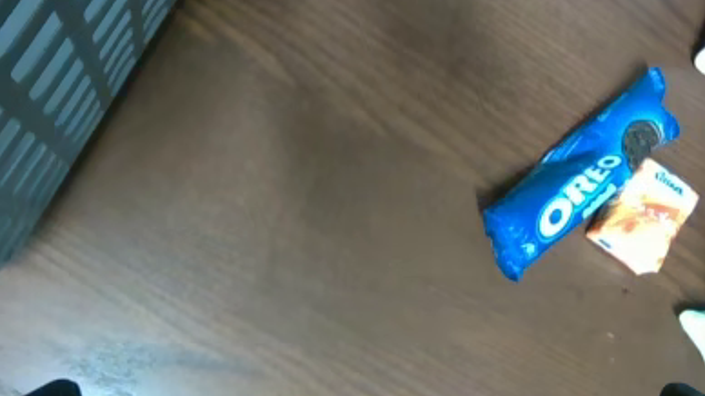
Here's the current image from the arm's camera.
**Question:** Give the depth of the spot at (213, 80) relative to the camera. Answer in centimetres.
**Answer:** roughly 39.8 centimetres

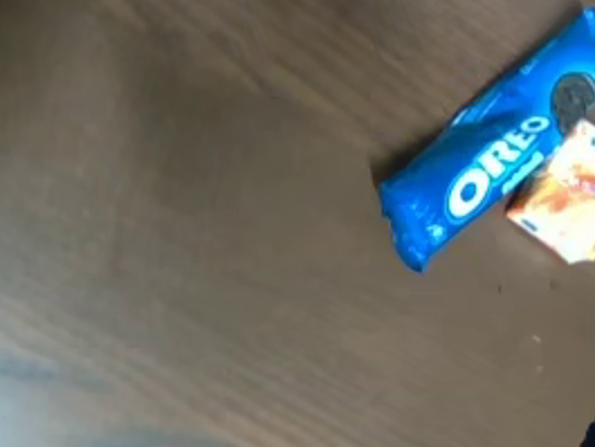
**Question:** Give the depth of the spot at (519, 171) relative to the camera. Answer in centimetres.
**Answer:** roughly 42.4 centimetres

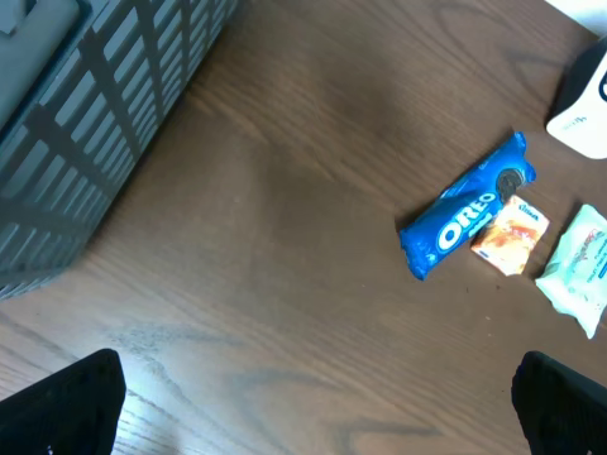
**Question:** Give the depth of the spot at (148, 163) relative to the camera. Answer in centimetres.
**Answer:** roughly 38.6 centimetres

